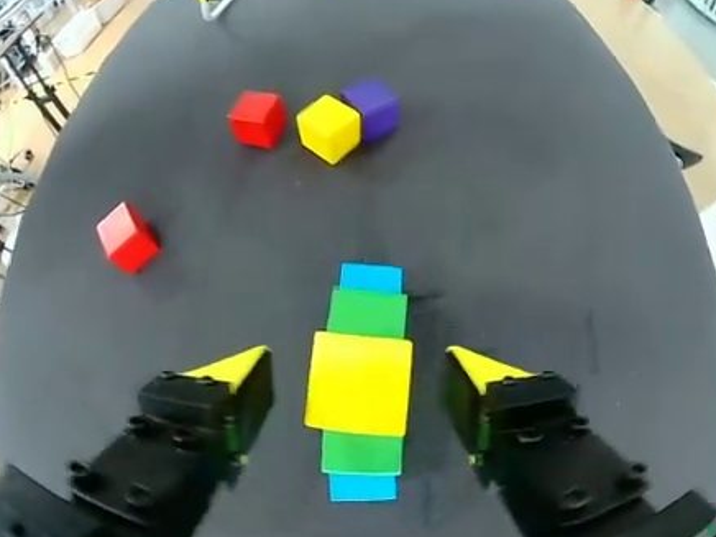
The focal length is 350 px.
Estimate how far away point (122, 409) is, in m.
0.158
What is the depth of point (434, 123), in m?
0.259
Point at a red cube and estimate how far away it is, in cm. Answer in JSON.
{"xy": [258, 112], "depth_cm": 22.5}
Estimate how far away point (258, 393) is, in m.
0.096
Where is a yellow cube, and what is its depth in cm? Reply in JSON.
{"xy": [329, 123], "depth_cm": 21.8}
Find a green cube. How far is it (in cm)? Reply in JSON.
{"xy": [376, 314], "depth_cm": 13.5}
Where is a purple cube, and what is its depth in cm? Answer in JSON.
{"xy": [371, 99], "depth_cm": 22.9}
